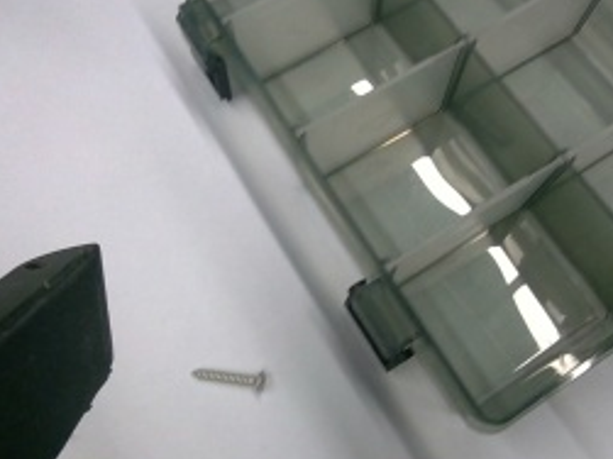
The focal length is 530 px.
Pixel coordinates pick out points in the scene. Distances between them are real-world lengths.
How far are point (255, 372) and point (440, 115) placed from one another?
11.7cm

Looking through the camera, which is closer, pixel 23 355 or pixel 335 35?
pixel 23 355

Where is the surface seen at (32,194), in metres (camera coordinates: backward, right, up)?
(-0.205, -0.104, 0.014)

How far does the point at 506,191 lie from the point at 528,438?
3.19 inches

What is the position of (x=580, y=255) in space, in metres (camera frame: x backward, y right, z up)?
(-0.175, 0.092, -0.009)

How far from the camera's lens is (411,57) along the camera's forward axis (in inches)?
8.25

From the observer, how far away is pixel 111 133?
211 mm

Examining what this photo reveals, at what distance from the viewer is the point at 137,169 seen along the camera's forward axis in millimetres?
206

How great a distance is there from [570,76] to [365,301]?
12.9 centimetres

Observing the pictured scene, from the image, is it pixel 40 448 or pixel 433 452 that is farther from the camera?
pixel 433 452

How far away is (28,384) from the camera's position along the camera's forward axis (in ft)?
0.212

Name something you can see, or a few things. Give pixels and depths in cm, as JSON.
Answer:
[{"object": "box", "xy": [487, 159], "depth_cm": 19.6}, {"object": "screw", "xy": [230, 377], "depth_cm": 17.8}]

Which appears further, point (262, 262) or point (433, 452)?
point (262, 262)

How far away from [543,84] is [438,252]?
0.089 meters

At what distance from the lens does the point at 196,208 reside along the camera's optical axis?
0.653 ft

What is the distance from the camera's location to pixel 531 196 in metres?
0.176

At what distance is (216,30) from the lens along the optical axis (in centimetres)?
17.8

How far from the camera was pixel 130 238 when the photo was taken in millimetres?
197
